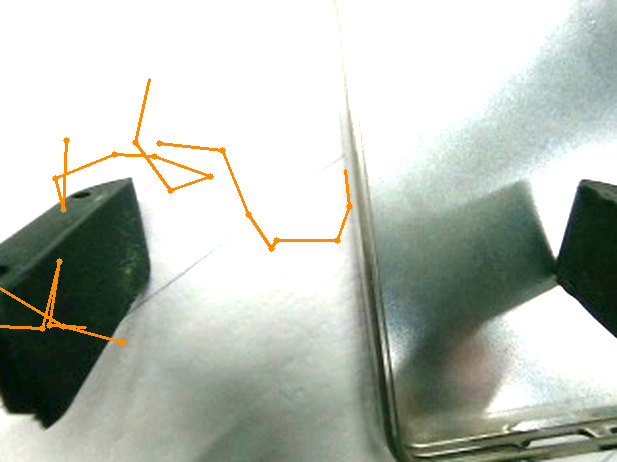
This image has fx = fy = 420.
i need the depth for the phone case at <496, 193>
The camera is 9.6 cm from the phone case at <496, 193>.
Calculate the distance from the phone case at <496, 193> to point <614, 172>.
approx 2.9 cm
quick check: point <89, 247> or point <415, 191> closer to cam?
point <89, 247>
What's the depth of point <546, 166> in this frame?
The depth is 9.6 cm.
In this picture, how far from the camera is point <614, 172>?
It's 9.6 cm away.
